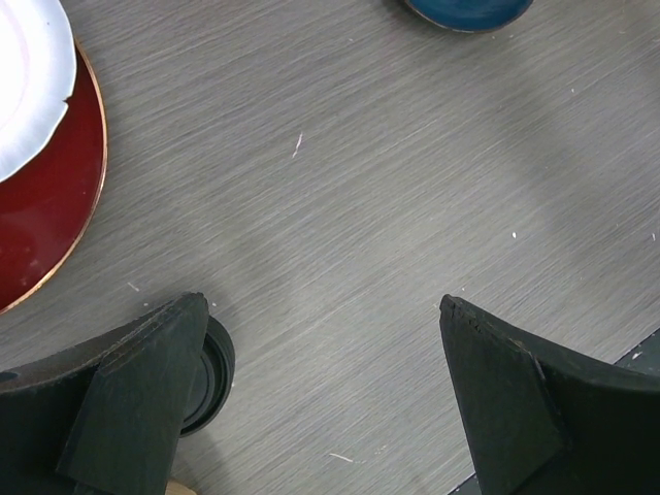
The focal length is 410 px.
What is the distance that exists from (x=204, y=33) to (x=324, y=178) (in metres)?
0.16

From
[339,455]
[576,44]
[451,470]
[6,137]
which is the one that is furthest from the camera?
[576,44]

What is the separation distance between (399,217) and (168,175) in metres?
0.21

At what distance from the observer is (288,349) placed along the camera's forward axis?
367mm

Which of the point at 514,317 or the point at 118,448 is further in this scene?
the point at 514,317

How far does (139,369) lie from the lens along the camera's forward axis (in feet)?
0.32

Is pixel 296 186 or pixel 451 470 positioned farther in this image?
pixel 451 470

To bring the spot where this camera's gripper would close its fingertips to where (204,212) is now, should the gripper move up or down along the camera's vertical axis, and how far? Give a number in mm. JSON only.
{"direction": "up", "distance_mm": 50}

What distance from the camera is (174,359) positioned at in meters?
0.12

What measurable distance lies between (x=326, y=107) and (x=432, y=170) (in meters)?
0.12

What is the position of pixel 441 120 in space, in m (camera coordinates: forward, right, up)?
(0.400, 0.110, 0.128)

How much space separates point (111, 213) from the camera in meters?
0.33

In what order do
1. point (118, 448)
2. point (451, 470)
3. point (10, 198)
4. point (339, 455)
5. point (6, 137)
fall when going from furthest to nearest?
point (451, 470) > point (339, 455) > point (10, 198) > point (6, 137) > point (118, 448)

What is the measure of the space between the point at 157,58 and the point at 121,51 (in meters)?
0.03

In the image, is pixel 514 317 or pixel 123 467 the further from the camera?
pixel 514 317

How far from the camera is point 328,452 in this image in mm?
377

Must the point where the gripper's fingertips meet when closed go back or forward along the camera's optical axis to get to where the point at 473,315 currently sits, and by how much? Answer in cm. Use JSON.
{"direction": "back", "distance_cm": 3.2}

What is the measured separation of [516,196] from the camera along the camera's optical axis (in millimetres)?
421

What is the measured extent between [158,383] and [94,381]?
3.2cm

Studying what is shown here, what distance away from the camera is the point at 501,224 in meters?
0.42

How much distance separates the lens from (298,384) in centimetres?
37.0

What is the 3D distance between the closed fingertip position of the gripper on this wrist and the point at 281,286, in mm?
220

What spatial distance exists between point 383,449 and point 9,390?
0.38m

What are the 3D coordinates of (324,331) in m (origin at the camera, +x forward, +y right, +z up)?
(0.375, -0.006, -0.076)

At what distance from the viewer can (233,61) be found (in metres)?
0.35

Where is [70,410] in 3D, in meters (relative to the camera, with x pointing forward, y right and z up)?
(0.071, -0.046, -0.029)

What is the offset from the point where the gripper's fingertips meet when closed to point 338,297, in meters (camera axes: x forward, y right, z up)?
(0.228, 0.011, -0.026)
